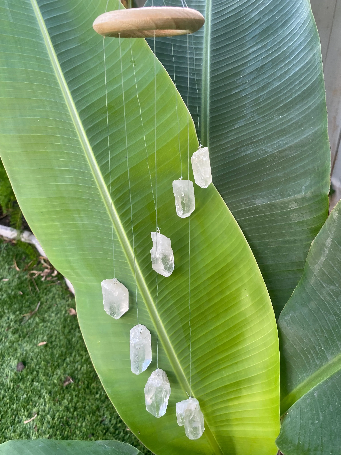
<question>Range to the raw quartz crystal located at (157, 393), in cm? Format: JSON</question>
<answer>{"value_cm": 45.5}</answer>
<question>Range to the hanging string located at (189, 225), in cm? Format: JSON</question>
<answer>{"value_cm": 45.6}</answer>
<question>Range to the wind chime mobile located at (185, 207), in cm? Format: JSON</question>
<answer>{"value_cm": 43.4}</answer>
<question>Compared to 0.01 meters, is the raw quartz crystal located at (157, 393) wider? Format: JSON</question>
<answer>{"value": true}</answer>
